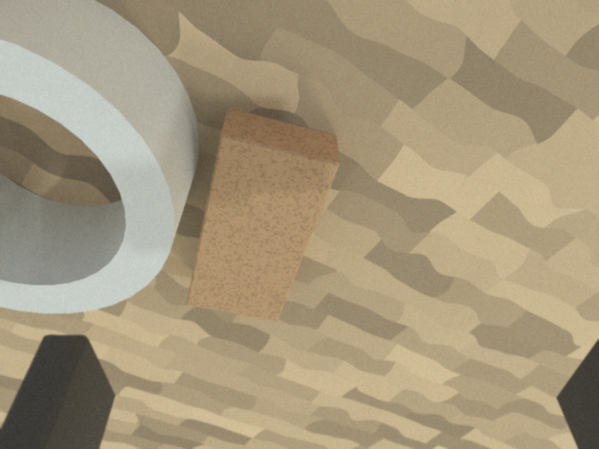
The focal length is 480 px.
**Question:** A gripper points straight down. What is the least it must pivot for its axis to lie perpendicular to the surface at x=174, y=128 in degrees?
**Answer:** 90 deg

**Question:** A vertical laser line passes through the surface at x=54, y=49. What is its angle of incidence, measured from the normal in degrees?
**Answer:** 90 deg

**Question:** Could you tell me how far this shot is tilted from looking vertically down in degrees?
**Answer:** 39 deg

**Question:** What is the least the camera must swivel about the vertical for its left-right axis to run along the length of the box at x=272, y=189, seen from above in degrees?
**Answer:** 74 deg

